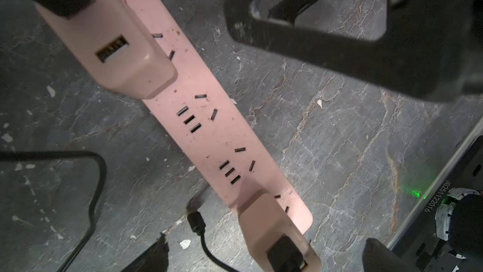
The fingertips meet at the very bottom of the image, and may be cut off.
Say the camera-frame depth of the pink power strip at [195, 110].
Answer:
12.9 cm
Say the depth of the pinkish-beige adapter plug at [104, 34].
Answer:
7.8 cm
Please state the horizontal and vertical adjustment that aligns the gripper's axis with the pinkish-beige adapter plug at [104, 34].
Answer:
6.2 cm left, 8.6 cm up
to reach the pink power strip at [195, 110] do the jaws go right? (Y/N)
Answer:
N
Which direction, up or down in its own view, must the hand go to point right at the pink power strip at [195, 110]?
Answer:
up
